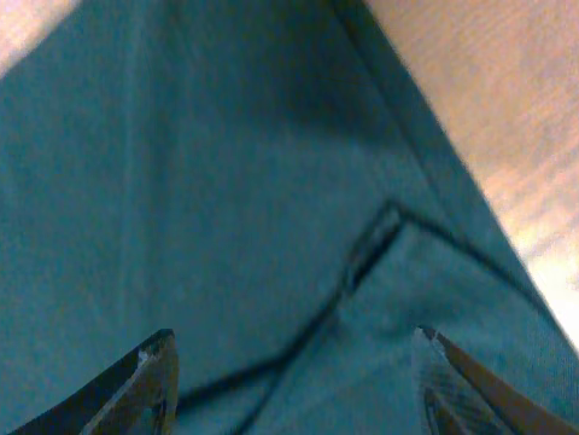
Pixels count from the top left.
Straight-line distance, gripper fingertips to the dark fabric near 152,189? 141 millimetres.
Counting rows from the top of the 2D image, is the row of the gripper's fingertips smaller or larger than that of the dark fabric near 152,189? Larger.
